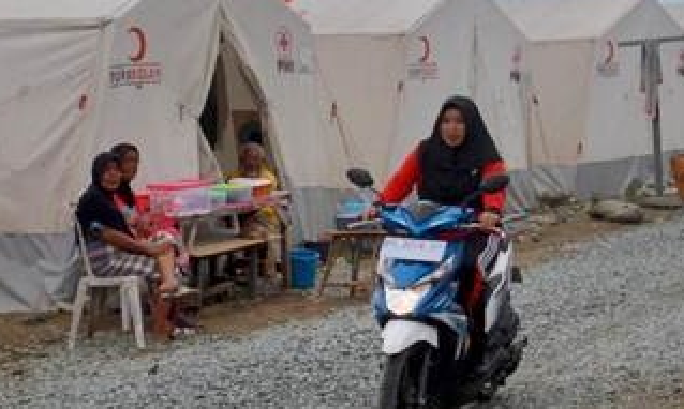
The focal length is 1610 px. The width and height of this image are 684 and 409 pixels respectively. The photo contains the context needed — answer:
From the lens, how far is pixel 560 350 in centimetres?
989

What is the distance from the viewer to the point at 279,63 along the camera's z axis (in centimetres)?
1507

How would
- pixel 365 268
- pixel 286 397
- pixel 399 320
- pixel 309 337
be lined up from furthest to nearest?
pixel 365 268 > pixel 309 337 > pixel 286 397 > pixel 399 320

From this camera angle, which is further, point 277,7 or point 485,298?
point 277,7

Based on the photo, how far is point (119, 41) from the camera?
12912 millimetres

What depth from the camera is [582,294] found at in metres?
12.3

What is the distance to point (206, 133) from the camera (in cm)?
1649

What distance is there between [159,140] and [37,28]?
1.34 metres

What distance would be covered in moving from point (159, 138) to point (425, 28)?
5309 millimetres

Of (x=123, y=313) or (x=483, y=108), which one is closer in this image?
(x=123, y=313)

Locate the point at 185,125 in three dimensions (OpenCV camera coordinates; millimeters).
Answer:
(-1316, -670, 13595)

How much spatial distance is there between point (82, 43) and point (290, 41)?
2.90m

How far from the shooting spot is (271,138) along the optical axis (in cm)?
1474

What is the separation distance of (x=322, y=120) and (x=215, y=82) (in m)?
1.17

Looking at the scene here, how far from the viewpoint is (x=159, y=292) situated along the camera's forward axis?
11.4 meters

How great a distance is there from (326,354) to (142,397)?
138cm

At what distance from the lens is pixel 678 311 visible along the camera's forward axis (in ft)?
35.9

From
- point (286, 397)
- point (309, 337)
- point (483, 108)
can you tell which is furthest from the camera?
point (483, 108)

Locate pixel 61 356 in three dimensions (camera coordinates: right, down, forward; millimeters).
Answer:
(-1920, 1038, 11183)

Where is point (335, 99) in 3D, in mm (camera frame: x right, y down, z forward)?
(-71, -1166, 17816)

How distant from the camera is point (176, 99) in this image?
1356 centimetres

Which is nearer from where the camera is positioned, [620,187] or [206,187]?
[206,187]

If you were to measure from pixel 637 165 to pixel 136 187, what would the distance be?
35.8ft
